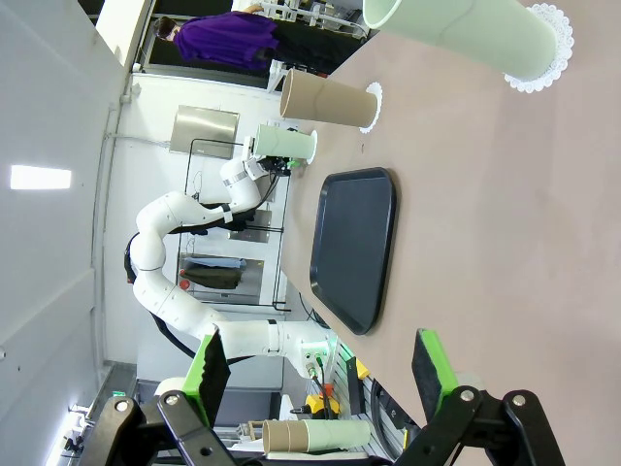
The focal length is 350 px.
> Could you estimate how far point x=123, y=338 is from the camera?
3.916 metres
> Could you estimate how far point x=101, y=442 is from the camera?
0.073 metres
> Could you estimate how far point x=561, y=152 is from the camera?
0.230 metres
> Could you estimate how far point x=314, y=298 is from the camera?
0.804 metres
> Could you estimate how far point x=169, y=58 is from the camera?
3.782 metres
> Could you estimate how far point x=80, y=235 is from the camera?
3.114 metres
